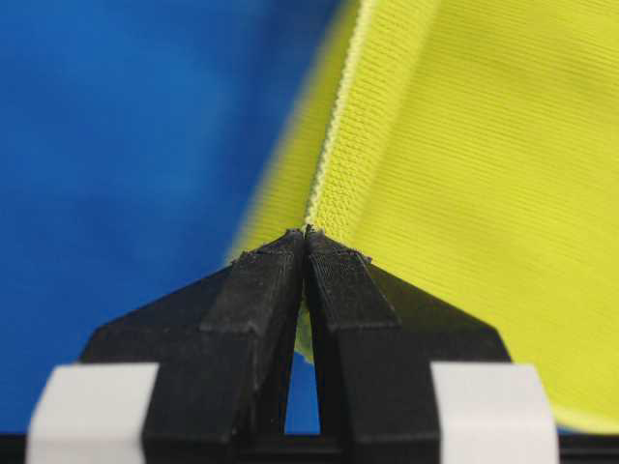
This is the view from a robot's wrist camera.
Report the depth value at point (57, 405).
(A) 3 cm
(B) 13 cm
(C) 7 cm
(D) 2 cm

(C) 7 cm

Is point (457, 144) less than 7 cm from the camera?
(A) No
(B) Yes

(A) No

What's the distance to point (616, 227) from the camera position?
(A) 8 cm
(B) 17 cm
(C) 4 cm

(B) 17 cm

Say the depth of point (269, 98).
(A) 37 cm
(B) 18 cm
(C) 9 cm

(B) 18 cm

Quick one: depth of point (221, 159)?
(A) 10 cm
(B) 6 cm
(C) 18 cm
(D) 4 cm

(C) 18 cm

What is the distance between point (431, 275) and point (303, 115), measured point to point?
(A) 4 cm
(B) 6 cm

(B) 6 cm

